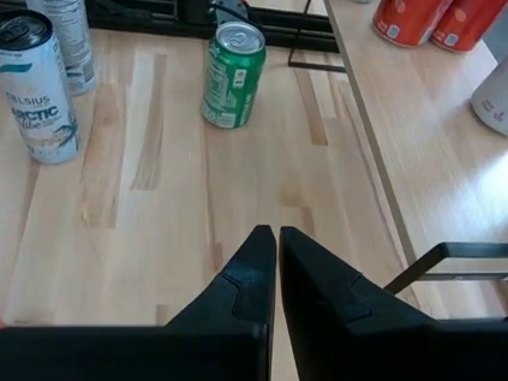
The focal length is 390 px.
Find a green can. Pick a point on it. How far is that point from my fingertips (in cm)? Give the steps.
Where the fingertips would meet: pixel (285, 245), depth ≈ 10.9 cm
Green can: pixel (238, 45), depth ≈ 41.9 cm
Forward = object depth - fingertip depth = 41.9 - 10.9 = 31.0 cm
Right of the fingertips ≈ -2.0 cm
Down from the fingertips ≈ -16.2 cm
Straight-line distance = √(forward² + right² + down²) = √(31.0² + (-2.0)² + (-16.2)²) = 35.0 cm
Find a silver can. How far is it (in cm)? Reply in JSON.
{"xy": [22, 45], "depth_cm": 31.4}
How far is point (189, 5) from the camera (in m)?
0.57
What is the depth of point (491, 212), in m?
0.32
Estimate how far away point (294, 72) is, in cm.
60.2
